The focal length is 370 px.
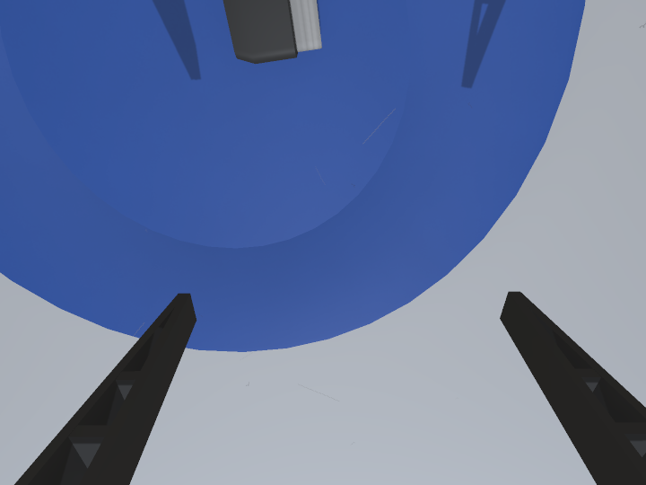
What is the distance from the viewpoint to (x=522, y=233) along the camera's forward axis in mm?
181

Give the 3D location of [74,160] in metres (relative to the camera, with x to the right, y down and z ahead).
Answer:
(-0.104, -0.034, 0.153)

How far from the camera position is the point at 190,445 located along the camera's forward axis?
0.829ft

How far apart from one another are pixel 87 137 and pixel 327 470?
26.4cm

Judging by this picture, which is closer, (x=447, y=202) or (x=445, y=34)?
(x=445, y=34)

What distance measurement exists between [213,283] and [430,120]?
0.123 m

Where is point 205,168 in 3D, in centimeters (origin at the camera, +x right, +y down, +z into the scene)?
(-5.0, -3.2, 15.7)

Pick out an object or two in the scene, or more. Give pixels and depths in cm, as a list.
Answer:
- plate (265,157): 15.5 cm
- plug (272,29): 12.3 cm

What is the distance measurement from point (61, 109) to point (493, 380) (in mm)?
267

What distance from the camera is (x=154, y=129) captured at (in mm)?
148

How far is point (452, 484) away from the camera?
0.286 m

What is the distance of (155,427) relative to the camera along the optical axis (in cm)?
24.2

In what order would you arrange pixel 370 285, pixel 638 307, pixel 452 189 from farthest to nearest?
1. pixel 638 307
2. pixel 370 285
3. pixel 452 189

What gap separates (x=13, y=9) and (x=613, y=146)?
24.2 cm

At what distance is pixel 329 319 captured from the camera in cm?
18.4

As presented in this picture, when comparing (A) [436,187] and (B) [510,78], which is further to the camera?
(A) [436,187]

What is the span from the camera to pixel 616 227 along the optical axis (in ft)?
0.595

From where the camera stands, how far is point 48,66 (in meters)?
0.136
